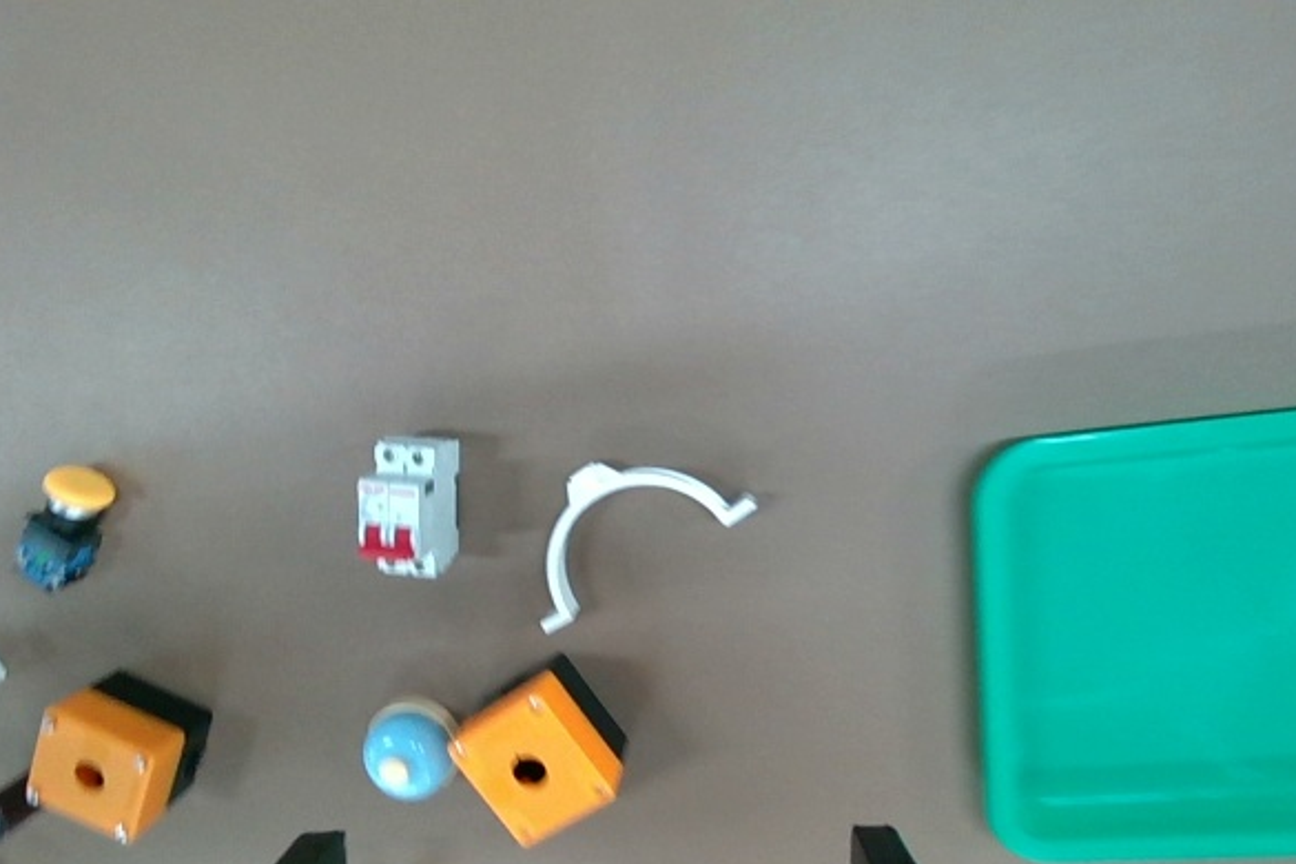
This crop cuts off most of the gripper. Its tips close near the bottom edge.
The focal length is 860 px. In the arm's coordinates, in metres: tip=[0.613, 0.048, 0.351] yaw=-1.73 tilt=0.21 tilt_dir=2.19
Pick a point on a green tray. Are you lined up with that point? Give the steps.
Green tray: at (1170, 563)
Where the gripper would land: (723, 475)
Gap right in the picture ≈ 0.258 m
Gap up in the picture ≈ -0.048 m
Picture right, in the arm's axes = (cos(yaw), sin(yaw)) = (cos(-1.73), sin(-1.73)) = (-0.159, -0.987)
Picture up, in the arm's axes = (-sin(yaw), cos(yaw)) = (0.987, -0.159)
Move = gap right · picture right + gap up · picture up = 0.258 · (-0.159, -0.987) + (-0.048) · (0.987, -0.159) = (-0.088, -0.247) m
Goal = tip + move = (0.613, 0.048) + (-0.088, -0.247) = (0.525, -0.199) m
Length of the move = √((-0.088)² + (-0.247)²) = 0.262 m
Lined up (within 0.02 m)? 0.262 ≥ 0.02, so no
